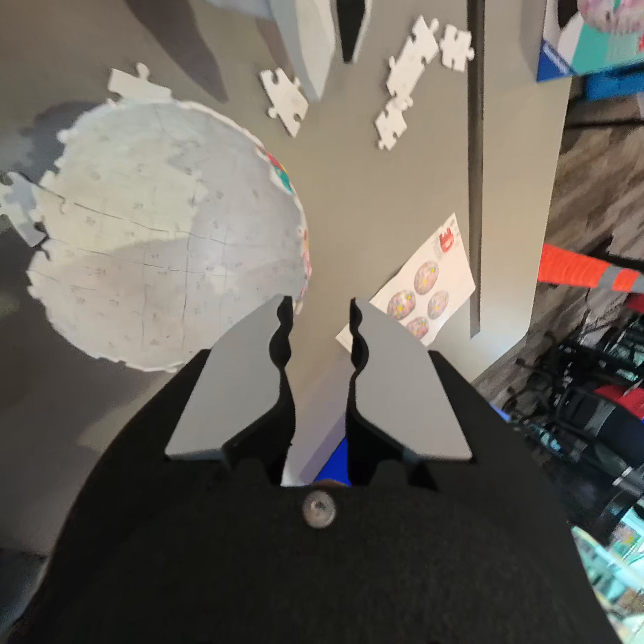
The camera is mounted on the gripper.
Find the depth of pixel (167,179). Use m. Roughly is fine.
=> roughly 0.15 m
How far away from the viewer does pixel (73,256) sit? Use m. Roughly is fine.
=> roughly 0.14 m
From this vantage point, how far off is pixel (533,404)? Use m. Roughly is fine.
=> roughly 3.20 m
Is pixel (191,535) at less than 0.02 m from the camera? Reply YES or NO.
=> NO
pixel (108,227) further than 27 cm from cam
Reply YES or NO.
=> NO
